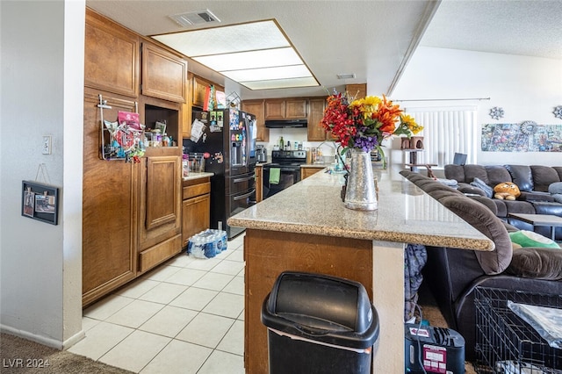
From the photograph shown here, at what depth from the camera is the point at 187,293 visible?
2.31 metres

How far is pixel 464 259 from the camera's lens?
150 cm

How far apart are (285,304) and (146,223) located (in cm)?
206

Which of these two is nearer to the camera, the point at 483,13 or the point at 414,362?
the point at 414,362

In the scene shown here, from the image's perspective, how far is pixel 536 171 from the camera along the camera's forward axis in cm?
455

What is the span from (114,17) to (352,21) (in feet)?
6.14

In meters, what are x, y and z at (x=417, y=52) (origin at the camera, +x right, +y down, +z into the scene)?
(2.58, -2.54, 5.22)

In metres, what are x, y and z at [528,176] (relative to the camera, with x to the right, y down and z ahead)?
(4.02, -0.16, 4.50)

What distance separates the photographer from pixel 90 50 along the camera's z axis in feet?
6.48

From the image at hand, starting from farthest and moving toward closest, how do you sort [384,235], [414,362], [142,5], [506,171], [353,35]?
[506,171] → [353,35] → [142,5] → [414,362] → [384,235]

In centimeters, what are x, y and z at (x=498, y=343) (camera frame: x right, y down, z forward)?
(112, 81, 142)

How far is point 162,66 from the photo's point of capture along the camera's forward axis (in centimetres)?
270

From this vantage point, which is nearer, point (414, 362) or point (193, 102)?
point (414, 362)

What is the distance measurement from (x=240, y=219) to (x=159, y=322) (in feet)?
4.24

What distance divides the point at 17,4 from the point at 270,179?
152 inches

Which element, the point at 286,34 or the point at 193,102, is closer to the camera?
the point at 286,34

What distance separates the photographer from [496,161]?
5027mm

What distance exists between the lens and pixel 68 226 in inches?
63.9

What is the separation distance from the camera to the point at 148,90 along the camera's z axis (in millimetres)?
2494

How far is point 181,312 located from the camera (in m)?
2.03

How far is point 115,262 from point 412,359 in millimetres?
2165

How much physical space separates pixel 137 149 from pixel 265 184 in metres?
3.14

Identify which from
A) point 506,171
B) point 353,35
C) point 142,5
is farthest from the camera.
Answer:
point 506,171
